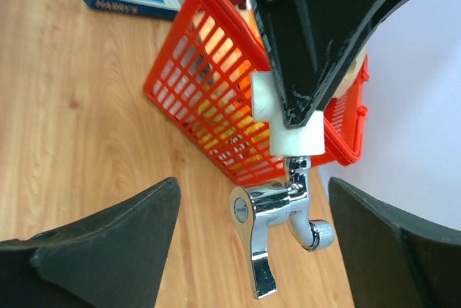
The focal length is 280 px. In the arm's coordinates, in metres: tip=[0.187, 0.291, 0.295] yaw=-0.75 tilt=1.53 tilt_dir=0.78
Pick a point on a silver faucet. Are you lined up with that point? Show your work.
Silver faucet: pixel (269, 205)
Spot straight below the gripper: (86, 273)
Offset right in the picture ≈ 0.022 m
Offset up in the picture ≈ -0.003 m
Picture right, in the arm's axes = (cos(yaw), sin(yaw)) = (cos(-0.75), sin(-0.75)) = (0.732, -0.682)
Picture up, in the arm's axes = (-sin(yaw), cos(yaw)) = (0.682, 0.732)
Move = offset right × picture right + offset up × picture up = 0.022 × (0.732, -0.682) + (-0.003) × (0.682, 0.732) = (0.014, -0.017) m
New position = tip + move = (0.187, 0.291) + (0.014, -0.017) = (0.201, 0.274) m
Length of the move = √(0.014² + (-0.017)²) = 0.022 m
Lined up (within 0.02 m)? 0.022 ≥ 0.02, so no
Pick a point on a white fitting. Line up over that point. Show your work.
White fitting: pixel (293, 141)
Spot straight below the gripper: (86, 273)
Offset right in the picture ≈ 0.023 m
Offset up in the picture ≈ 0.034 m
Picture right, in the arm's axes = (cos(yaw), sin(yaw)) = (cos(-0.75), sin(-0.75)) = (0.732, -0.682)
Picture up, in the arm's axes = (-sin(yaw), cos(yaw)) = (0.682, 0.732)
Move = offset right × picture right + offset up × picture up = 0.023 × (0.732, -0.682) + 0.034 × (0.682, 0.732) = (0.040, 0.009) m
New position = tip + move = (0.187, 0.291) + (0.040, 0.009) = (0.227, 0.300) m
Length of the move = √(0.040² + 0.009²) = 0.041 m
Lined up before the move (within 0.02 m)? 0.041 ≥ 0.02, so no
